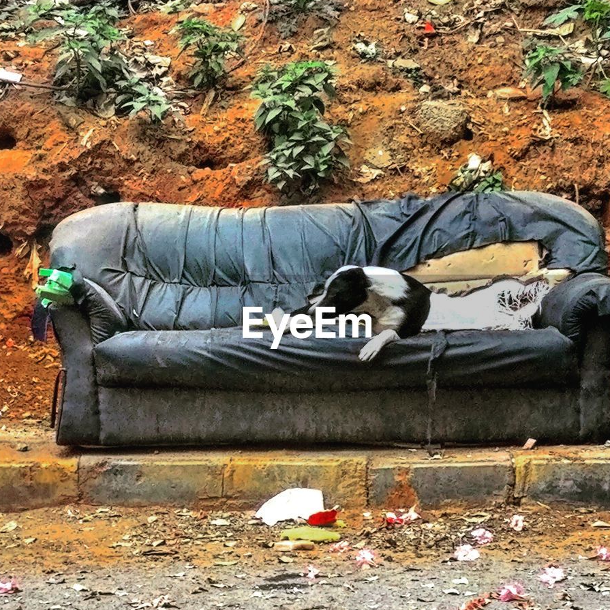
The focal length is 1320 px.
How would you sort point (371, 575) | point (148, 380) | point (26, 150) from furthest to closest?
point (26, 150) → point (148, 380) → point (371, 575)

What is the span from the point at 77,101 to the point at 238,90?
42.1 inches

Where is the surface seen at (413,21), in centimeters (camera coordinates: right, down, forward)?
(78, -203, 950)

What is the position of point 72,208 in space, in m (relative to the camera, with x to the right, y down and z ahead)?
(-1.46, -0.61, 8.37)

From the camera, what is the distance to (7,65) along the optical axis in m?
9.10

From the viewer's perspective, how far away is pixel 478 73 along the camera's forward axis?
9.06 meters

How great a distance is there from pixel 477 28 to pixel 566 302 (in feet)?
12.0

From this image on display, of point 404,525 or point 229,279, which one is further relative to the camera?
point 229,279

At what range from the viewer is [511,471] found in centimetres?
609

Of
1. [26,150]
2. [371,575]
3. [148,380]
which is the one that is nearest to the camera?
[371,575]

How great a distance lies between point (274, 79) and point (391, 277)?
2.52m

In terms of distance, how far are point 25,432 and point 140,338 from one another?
3.57 feet

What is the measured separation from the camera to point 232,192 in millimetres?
8362

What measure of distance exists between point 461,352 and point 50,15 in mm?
4703

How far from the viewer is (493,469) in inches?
240

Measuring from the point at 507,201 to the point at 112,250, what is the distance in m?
2.13

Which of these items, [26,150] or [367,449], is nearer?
[367,449]

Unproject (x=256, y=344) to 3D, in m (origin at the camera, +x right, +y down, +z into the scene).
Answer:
(-0.23, 0.18, 6.19)

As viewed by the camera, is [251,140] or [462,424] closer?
[462,424]

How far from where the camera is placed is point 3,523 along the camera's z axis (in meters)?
6.05

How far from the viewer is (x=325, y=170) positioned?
8.16 metres

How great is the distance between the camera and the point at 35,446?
6546 millimetres

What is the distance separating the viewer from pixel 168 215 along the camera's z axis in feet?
23.7
